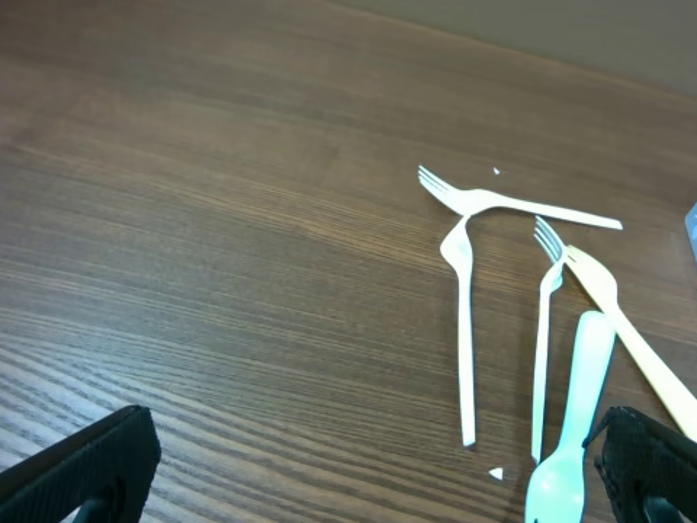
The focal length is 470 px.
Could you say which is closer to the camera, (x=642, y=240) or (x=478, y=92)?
(x=642, y=240)

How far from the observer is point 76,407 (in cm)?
22.2

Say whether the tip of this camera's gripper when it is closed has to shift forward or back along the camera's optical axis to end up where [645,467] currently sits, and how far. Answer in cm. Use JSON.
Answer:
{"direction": "back", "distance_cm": 1.8}

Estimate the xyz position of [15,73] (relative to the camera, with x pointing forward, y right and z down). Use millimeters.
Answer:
(391, -264, -149)

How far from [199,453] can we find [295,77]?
34.2 cm

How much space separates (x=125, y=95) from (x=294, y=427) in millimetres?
309

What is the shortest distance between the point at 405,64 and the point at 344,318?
1.062ft

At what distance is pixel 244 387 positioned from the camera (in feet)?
0.772

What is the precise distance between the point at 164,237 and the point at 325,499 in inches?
7.04

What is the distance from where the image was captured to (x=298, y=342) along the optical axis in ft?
0.837

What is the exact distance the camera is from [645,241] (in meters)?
0.341

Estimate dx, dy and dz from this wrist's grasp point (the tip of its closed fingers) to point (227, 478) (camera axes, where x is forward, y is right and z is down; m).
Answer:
(0.112, -0.058, 0.060)

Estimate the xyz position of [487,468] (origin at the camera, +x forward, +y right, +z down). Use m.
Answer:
(0.220, 0.066, 0.099)

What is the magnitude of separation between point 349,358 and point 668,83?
0.529 meters

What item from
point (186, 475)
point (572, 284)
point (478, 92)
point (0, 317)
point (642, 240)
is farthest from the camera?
point (478, 92)

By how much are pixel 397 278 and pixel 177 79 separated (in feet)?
0.890

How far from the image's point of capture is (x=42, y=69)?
401 mm

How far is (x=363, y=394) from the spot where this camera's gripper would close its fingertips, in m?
0.148

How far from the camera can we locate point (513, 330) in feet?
0.899

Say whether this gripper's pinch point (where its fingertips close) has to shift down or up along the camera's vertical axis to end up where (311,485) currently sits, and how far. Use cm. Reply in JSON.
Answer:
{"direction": "down", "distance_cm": 6.5}

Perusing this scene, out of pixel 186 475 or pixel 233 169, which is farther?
pixel 233 169

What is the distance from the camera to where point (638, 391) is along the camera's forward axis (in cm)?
25.5

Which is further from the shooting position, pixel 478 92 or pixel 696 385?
pixel 478 92

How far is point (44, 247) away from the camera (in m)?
0.279

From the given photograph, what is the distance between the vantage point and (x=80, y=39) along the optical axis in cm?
43.8

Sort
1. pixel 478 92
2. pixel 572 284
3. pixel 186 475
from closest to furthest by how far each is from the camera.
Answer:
pixel 186 475, pixel 572 284, pixel 478 92

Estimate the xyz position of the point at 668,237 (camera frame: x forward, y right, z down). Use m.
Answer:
(0.348, 0.250, -0.019)
